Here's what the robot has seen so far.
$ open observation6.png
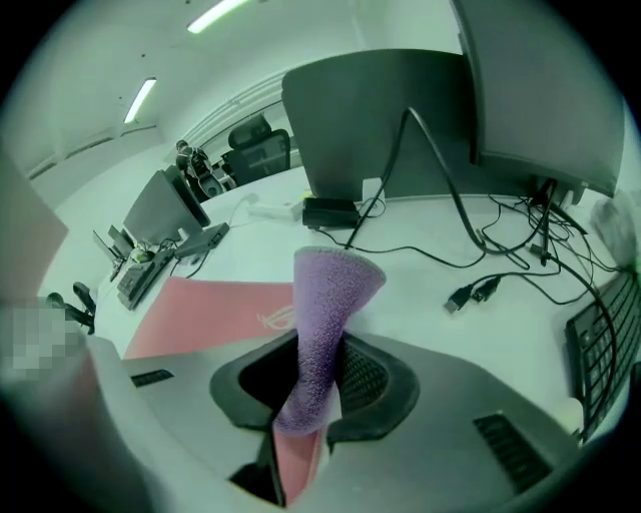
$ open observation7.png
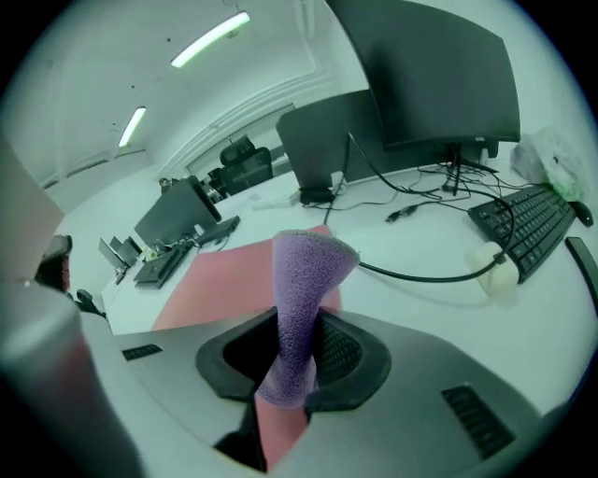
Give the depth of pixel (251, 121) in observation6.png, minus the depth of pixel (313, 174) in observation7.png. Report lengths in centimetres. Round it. 34 cm
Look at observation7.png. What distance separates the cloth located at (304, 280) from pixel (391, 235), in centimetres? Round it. about 20 cm
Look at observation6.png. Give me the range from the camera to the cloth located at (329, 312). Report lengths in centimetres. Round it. about 8 cm
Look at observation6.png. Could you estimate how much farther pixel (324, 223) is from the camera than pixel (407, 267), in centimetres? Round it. about 8 cm
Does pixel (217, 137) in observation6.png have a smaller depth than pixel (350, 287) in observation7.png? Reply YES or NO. NO
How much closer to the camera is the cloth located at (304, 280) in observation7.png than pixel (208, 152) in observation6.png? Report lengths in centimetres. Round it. 297 cm
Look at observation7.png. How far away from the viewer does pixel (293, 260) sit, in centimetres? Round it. about 9 cm
